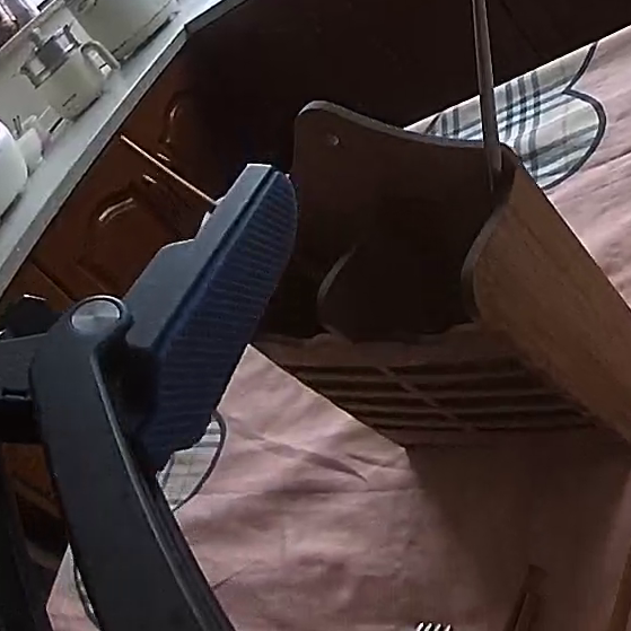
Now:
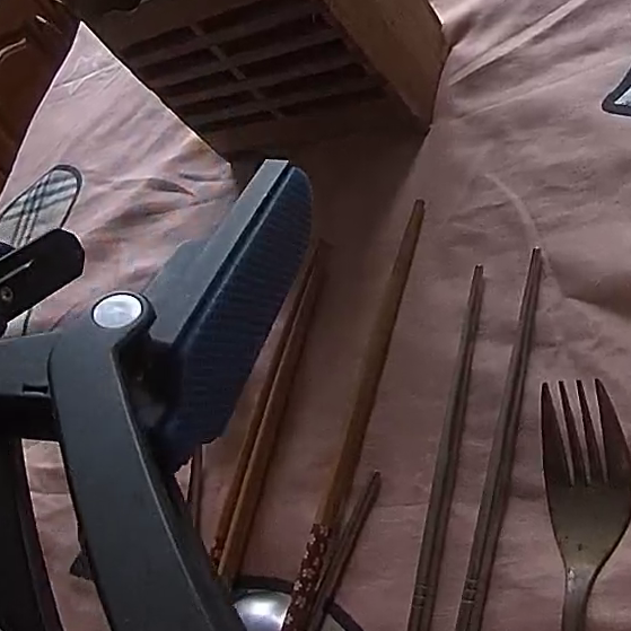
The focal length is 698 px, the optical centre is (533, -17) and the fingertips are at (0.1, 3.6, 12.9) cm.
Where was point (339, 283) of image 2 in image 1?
[555, 609]
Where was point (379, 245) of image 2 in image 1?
[598, 576]
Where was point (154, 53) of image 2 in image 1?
[329, 375]
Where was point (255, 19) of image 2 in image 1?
[458, 374]
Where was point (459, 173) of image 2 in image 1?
out of view
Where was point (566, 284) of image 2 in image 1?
out of view
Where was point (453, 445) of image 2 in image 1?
out of view
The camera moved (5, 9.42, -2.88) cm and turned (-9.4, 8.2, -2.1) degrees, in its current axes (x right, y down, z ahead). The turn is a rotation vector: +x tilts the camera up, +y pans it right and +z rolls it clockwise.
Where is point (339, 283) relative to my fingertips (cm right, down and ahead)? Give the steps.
Match in image 1: (555, 609)
Lens distortion: too large to triangulate
Depth by eye ≈ 26.7 cm
Right of the camera ≈ -8.2 cm
Down from the camera ≈ 12.7 cm
Offset = (right, down, depth) - fingertips = (-8.2, 12.7, 26.7) - (0.1, 3.6, 12.9) = (-8.3, 9.1, 13.8) cm
Between the fingers? no
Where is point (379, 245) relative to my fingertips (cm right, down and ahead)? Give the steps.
Match in image 1: (598, 576)
Lens distortion: too large to triangulate
Depth by eye ≈ 27.5 cm
Right of the camera ≈ -6.5 cm
Down from the camera ≈ 11.1 cm
Offset = (right, down, depth) - fingertips = (-6.5, 11.1, 27.5) - (0.1, 3.6, 12.9) = (-6.6, 7.5, 14.6) cm
Between the fingers? no
